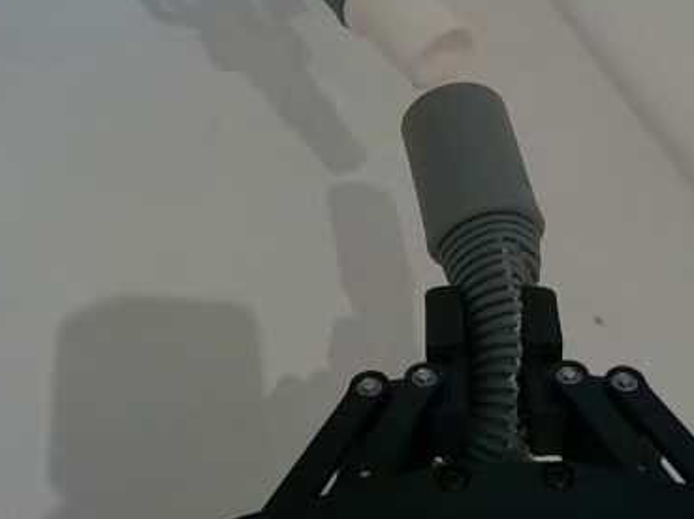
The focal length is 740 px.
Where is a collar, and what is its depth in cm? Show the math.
Location: (461, 157)
Opposite edges: (414, 180), (522, 155)
Span in pixels = √((522 - 414)² + (180 - 155)²) = 111 px
Real span ≈ 2.8 cm
Depth = focal length × real span / span in pixels = 740 × 2.8 / 111 = 18.7 cm
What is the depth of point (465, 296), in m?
0.169
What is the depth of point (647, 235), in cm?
43.8
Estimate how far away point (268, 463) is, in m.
0.240
